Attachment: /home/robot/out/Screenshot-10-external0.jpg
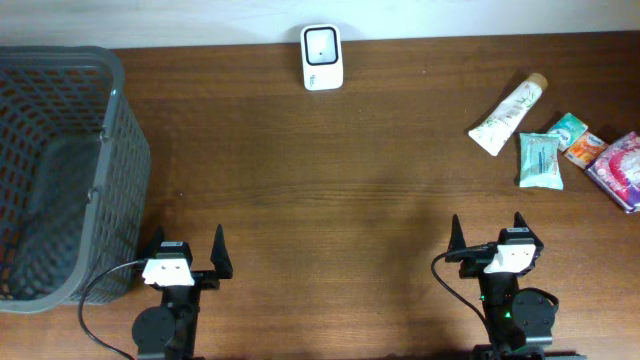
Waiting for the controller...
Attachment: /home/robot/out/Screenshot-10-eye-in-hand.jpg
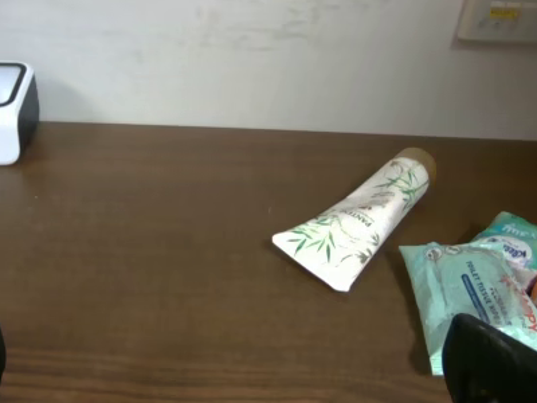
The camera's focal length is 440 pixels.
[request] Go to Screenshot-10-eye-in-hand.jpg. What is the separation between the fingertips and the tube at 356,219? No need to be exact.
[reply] 12 in
